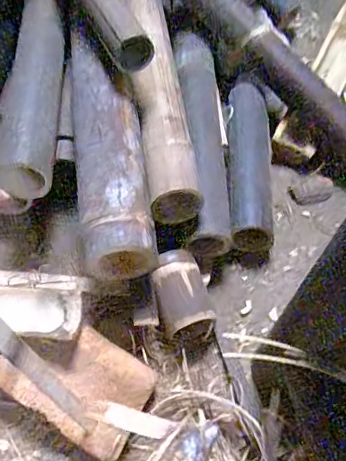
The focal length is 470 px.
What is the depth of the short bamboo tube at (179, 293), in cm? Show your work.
Edges: (167, 252), (196, 348)
True size ≈ 12.7 cm
Size in the image = √((196 − 167)² + (348 − 252)²) = 100 px
Distance from the camera = focal length × true size / size in the image = 470 × 12.7 / 100 = 59.7 cm
